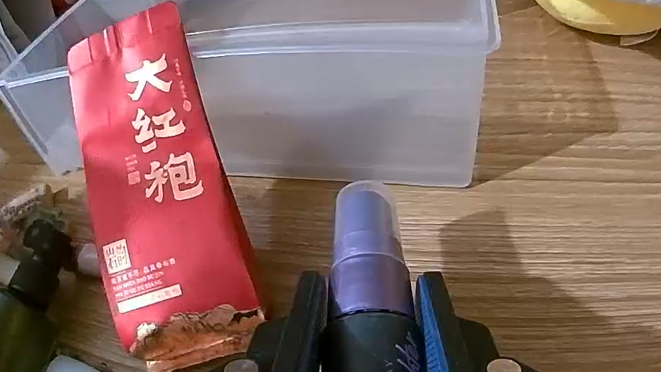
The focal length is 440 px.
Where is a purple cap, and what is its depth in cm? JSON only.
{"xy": [367, 276], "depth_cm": 11.1}
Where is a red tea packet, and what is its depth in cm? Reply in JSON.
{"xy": [176, 259], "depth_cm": 13.6}
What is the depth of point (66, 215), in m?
0.214
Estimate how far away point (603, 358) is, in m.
0.129
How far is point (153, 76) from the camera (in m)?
0.148
